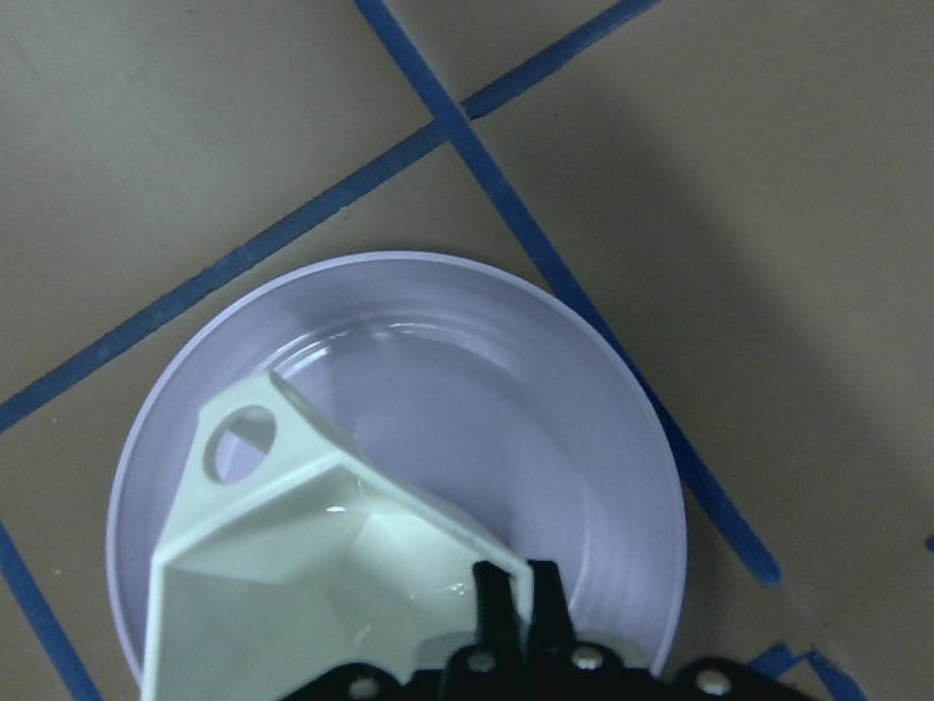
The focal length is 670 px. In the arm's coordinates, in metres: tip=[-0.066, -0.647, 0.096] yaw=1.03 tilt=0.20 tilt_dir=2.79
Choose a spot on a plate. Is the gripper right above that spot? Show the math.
Plate: at (477, 393)
Spot straight below the gripper: (514, 531)
Error right in the image ≈ -0.013 m
Error up in the image ≈ 0.051 m
Image right, in the arm's axes = (cos(yaw), sin(yaw)) = (cos(1.03), sin(1.03)) = (0.515, 0.857)
Image up, in the arm's axes = (-sin(yaw), cos(yaw)) = (-0.857, 0.515)
Move = error right · image right + error up · image up = -0.013 · (0.515, 0.857) + 0.051 · (-0.857, 0.515) = (-0.050, 0.015) m
Target = tip + move = (-0.066, -0.647) + (-0.050, 0.015) = (-0.116, -0.632) m
Length of the move = √((-0.050)² + 0.015²) = 0.052 m
Lined up (within 0.02 m)? 0.052 ≥ 0.02, so no
